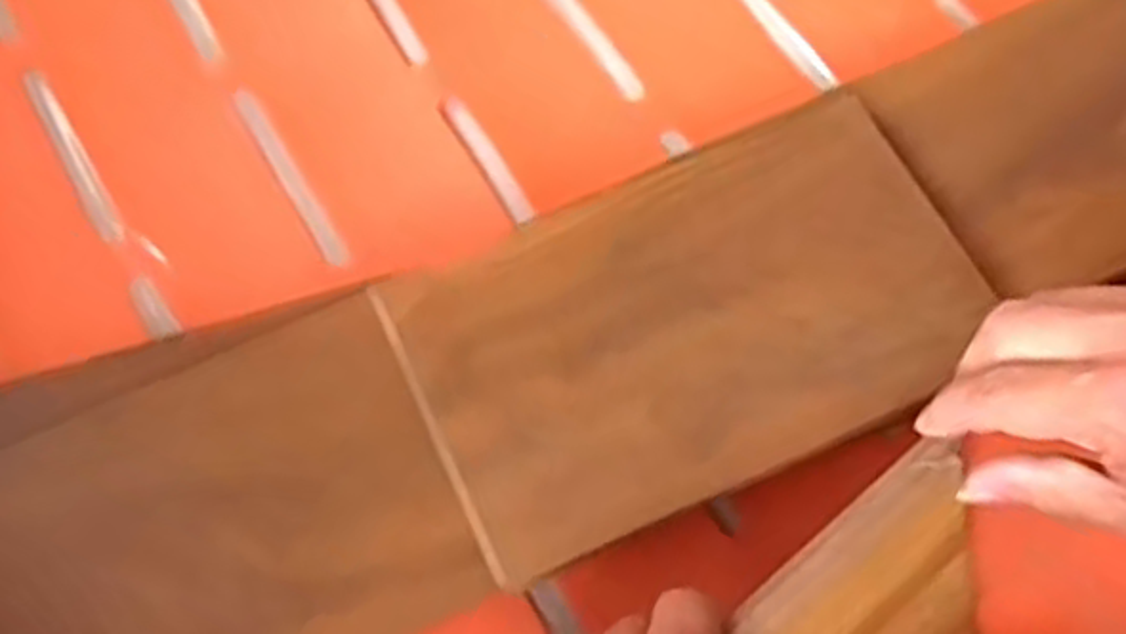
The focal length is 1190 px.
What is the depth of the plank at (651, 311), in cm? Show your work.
Edges: (450, 480), (963, 247)
True size ≈ 25.7 cm
Size in pixels = sqrt((963 - 450)^2 + (480 - 247)^2) = 563 px
Distance = focal length * true size / size in pixels = 1190 * 25.7 / 563 = 54.3 cm
